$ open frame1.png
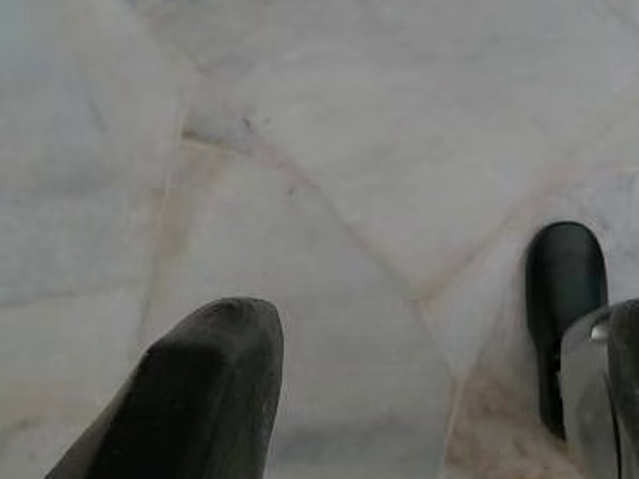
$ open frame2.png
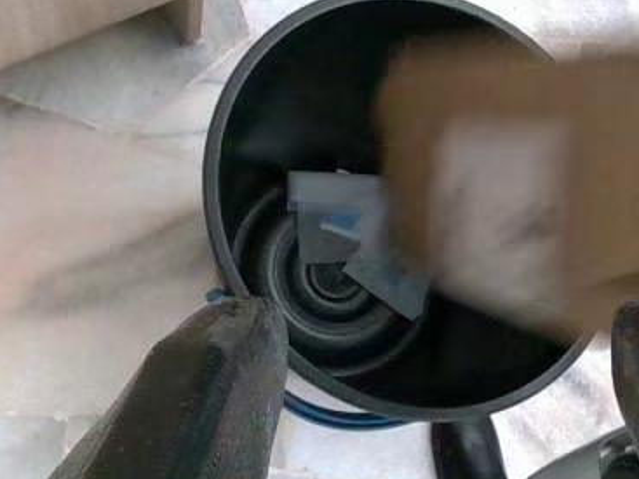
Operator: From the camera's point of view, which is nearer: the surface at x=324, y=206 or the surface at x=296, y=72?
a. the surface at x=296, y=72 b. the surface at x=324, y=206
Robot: a
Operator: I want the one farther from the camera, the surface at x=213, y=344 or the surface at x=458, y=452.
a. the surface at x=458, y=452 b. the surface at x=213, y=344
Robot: a
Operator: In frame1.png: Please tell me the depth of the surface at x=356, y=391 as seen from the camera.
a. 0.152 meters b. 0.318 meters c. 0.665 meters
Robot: c
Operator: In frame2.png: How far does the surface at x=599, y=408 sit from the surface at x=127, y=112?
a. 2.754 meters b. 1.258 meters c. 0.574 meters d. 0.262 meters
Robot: c
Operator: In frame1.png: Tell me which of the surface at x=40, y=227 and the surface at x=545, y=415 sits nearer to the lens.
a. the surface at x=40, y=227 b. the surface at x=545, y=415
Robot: b
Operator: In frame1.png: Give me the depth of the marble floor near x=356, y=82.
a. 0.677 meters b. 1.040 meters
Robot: a
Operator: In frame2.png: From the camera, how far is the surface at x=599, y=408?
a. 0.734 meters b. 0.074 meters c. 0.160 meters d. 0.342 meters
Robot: a
